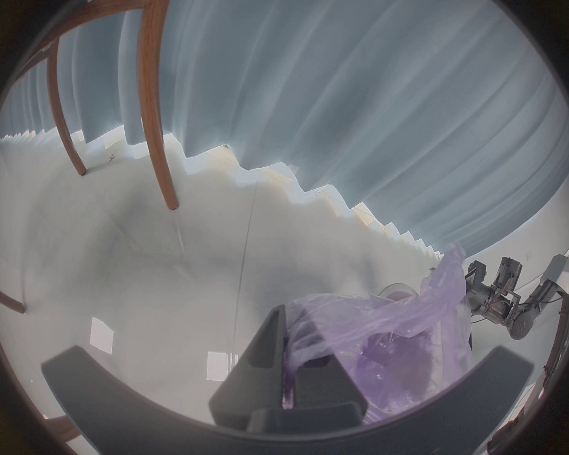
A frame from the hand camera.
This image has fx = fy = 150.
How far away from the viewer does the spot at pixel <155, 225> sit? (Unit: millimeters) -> 272 millimeters
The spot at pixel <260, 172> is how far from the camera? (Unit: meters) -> 0.482 meters
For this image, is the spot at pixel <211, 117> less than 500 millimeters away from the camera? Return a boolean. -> True
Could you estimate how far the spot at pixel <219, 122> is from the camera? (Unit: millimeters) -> 328 millimeters
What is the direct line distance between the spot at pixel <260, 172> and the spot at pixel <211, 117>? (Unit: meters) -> 0.226 meters
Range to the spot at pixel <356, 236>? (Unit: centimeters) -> 54.7 centimeters
